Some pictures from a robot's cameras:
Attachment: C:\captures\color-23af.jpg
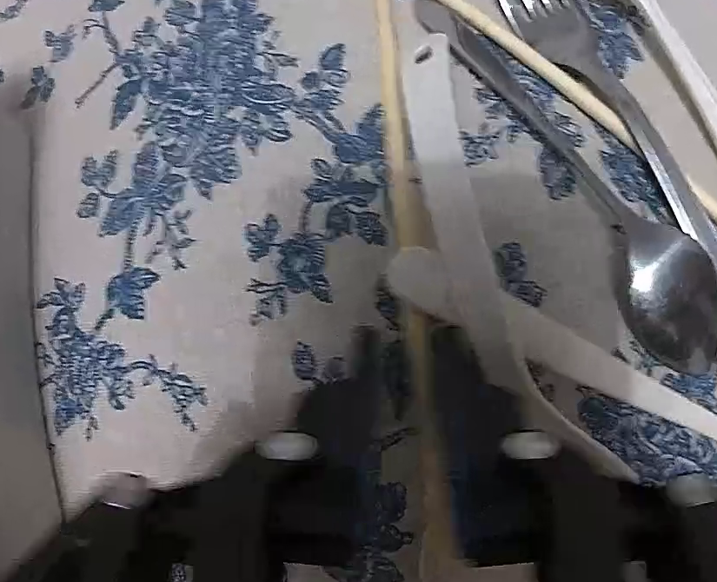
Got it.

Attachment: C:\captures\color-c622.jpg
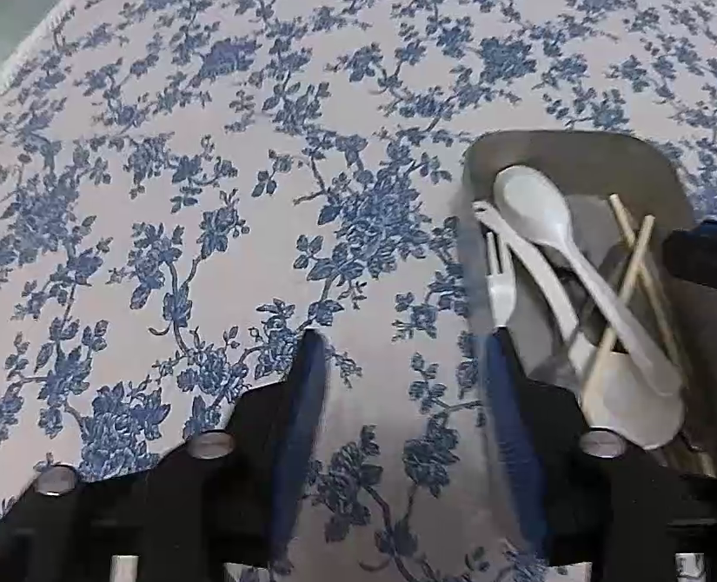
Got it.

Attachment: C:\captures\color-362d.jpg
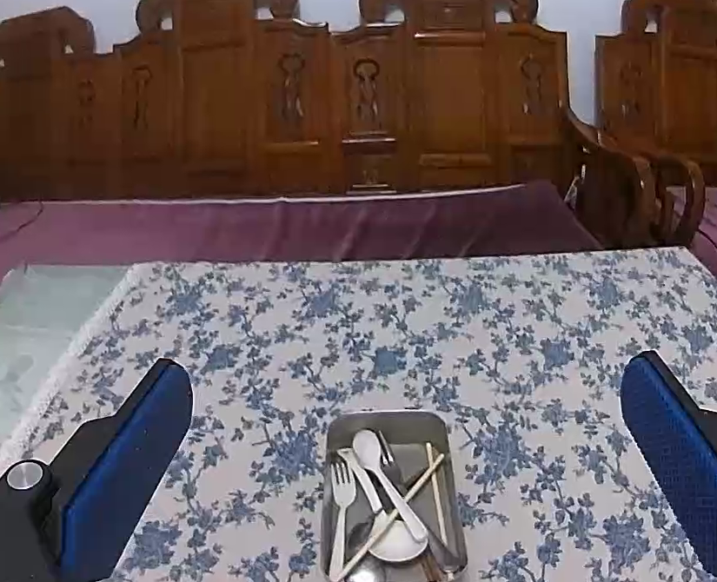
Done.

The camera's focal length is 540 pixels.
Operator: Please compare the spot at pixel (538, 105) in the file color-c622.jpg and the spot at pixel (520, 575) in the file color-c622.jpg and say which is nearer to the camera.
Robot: spot at pixel (520, 575) in the file color-c622.jpg
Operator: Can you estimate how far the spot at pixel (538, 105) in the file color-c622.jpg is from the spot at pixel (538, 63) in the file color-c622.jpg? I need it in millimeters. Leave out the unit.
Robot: 58
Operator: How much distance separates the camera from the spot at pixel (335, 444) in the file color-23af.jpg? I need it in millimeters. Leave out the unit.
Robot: 89
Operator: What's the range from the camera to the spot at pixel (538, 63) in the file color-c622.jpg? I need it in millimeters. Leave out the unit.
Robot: 387
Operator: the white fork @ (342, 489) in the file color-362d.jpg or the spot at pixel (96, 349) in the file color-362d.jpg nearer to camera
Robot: white fork @ (342, 489) in the file color-362d.jpg
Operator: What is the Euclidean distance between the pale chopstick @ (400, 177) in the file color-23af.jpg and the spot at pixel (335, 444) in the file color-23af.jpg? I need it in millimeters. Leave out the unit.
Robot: 80
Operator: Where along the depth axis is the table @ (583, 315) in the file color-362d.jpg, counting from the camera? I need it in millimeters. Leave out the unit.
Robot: 767
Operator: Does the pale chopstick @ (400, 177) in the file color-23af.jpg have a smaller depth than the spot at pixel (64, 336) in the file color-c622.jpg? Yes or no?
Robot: yes
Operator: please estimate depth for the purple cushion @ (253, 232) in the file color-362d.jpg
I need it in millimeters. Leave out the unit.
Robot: 1322
